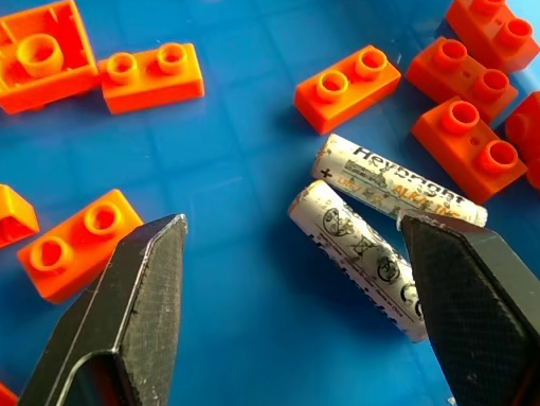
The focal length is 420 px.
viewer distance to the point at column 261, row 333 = 10.6 centimetres
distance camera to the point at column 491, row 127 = 13.4 centimetres
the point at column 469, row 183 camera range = 12.1 centimetres
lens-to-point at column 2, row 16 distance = 14.0 centimetres
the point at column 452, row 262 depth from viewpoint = 7.9 centimetres
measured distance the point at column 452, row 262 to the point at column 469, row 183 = 5.0 centimetres
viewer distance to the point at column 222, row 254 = 11.4 centimetres
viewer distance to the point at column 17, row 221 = 10.5 centimetres
